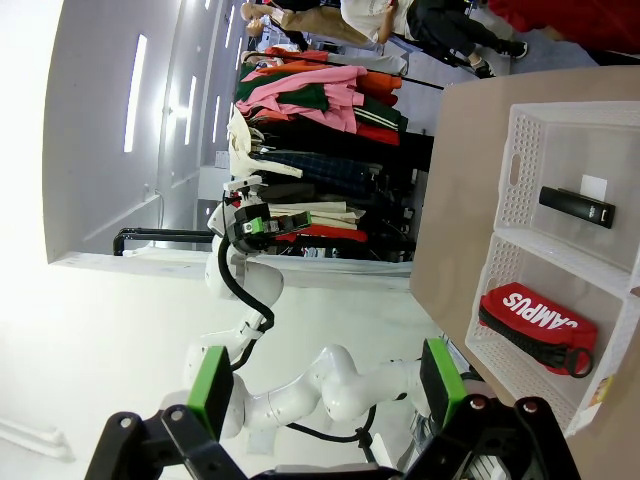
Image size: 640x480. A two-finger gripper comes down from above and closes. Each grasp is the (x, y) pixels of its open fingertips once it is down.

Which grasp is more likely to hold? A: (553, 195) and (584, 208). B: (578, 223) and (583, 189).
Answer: B

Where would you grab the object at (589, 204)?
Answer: [[576, 223], [585, 188]]

